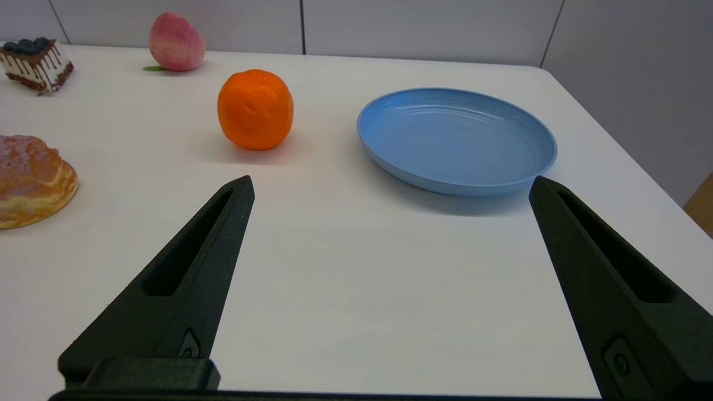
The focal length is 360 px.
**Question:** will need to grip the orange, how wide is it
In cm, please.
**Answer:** 7.2

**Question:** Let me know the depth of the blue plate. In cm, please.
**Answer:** 40.0

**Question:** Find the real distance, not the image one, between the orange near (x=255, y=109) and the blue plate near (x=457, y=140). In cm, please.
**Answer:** 21.6

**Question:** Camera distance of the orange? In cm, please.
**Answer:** 33.6

